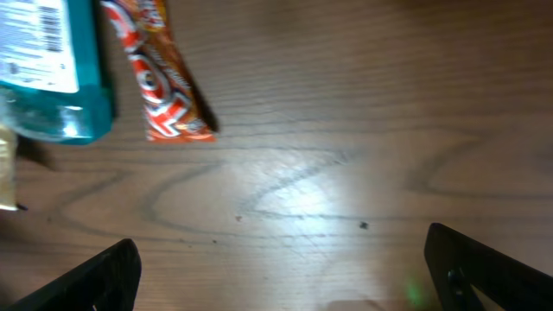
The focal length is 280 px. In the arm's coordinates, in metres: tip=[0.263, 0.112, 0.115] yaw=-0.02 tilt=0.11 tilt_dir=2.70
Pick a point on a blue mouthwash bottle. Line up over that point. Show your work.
Blue mouthwash bottle: pixel (54, 92)
Going straight down, the gripper lands at: (292, 136)
Offset right in the image ≈ -0.154 m
Offset up in the image ≈ 0.038 m
Image right, in the arm's axes = (cos(yaw), sin(yaw)) = (cos(-0.02), sin(-0.02)) = (1.000, -0.020)
Image up, in the arm's axes = (-sin(yaw), cos(yaw)) = (0.020, 1.000)
Move = offset right × image right + offset up × image up = -0.154 × (1.000, -0.020) + 0.038 × (0.020, 1.000) = (-0.153, 0.041) m
Goal = tip + move = (0.263, 0.112) + (-0.153, 0.041) = (0.110, 0.153) m
Distance to move = √((-0.153)² + 0.041²) = 0.158 m
Lined up before the move (within 0.02 m)? 0.158 ≥ 0.02, so no
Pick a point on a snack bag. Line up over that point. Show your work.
Snack bag: pixel (177, 125)
Going straight down, the gripper lands at: (292, 136)
Offset right in the image ≈ -0.078 m
Offset up in the image ≈ 0.014 m
Image right, in the arm's axes = (cos(yaw), sin(yaw)) = (cos(-0.02), sin(-0.02)) = (1.000, -0.020)
Image up, in the arm's axes = (-sin(yaw), cos(yaw)) = (0.020, 1.000)
Move = offset right × image right + offset up × image up = -0.078 × (1.000, -0.020) + 0.014 × (0.020, 1.000) = (-0.078, 0.016) m
Goal = tip + move = (0.263, 0.112) + (-0.078, 0.016) = (0.185, 0.128) m
Distance to move = √((-0.078)² + 0.016²) = 0.080 m
Lined up before the move (within 0.02 m)? 0.080 ≥ 0.02, so no
